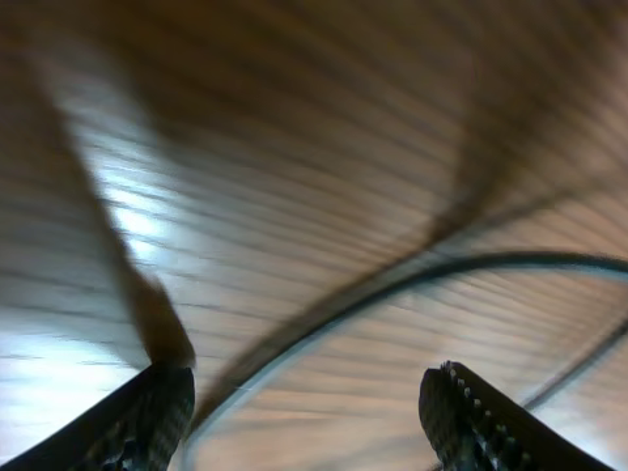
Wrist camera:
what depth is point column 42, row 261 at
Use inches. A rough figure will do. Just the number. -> 3
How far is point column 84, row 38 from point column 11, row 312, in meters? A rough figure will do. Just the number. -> 0.05
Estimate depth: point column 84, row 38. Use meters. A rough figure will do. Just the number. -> 0.05
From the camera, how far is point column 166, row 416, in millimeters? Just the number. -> 89
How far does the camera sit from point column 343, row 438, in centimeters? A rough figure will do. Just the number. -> 15
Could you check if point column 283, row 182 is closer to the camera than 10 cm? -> yes
